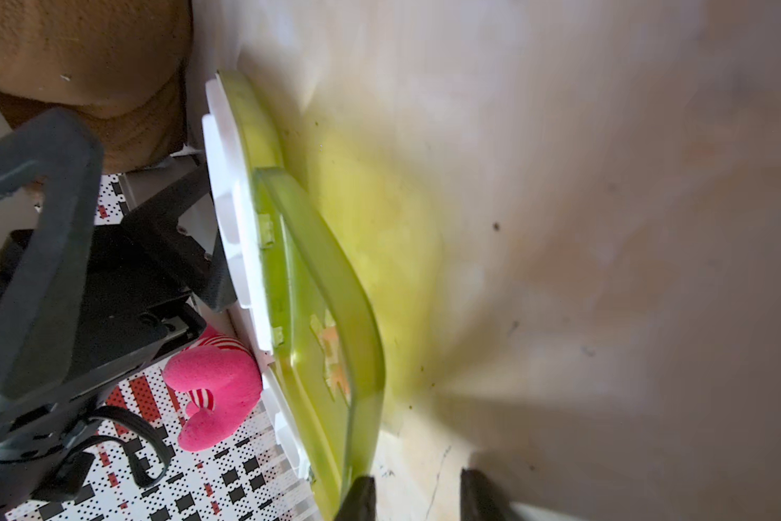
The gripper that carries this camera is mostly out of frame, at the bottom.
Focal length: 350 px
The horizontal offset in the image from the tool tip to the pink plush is nineteen centimetres left.
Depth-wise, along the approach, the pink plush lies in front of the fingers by twenty-one centimetres.
